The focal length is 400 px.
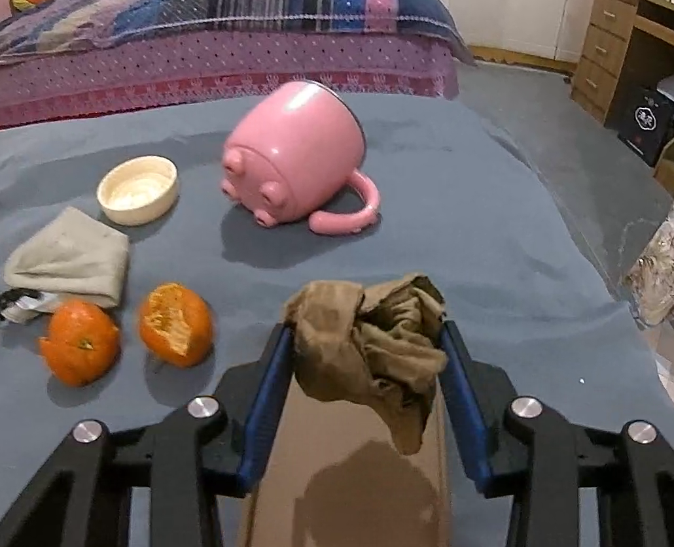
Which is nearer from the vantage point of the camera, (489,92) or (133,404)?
(133,404)

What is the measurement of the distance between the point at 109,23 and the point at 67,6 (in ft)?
2.88

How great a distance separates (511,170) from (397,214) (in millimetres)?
116

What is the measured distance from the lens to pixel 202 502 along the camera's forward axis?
5.6 cm

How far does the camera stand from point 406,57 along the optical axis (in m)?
0.95

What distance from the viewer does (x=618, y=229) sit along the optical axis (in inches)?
40.62

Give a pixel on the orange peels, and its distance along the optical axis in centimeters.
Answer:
(175, 323), 16.9 centimeters

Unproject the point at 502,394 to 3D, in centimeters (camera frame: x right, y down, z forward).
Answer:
(3.6, 2.8, 8.2)

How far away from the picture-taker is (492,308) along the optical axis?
200 millimetres

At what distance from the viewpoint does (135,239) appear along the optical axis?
236mm

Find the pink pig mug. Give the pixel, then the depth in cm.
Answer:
(295, 143), 21.5 cm

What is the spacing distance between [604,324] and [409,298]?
0.15 metres

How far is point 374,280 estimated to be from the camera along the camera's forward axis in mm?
217

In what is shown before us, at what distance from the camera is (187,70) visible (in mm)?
975

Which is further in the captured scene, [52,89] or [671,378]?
[52,89]

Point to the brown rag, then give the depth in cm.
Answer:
[375, 346], 10.1 cm

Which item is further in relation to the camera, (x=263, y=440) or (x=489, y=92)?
(x=489, y=92)

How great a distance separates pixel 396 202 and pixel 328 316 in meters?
0.17

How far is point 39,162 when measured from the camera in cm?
29.3

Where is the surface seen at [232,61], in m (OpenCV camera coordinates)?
(-0.295, -0.569, 0.967)
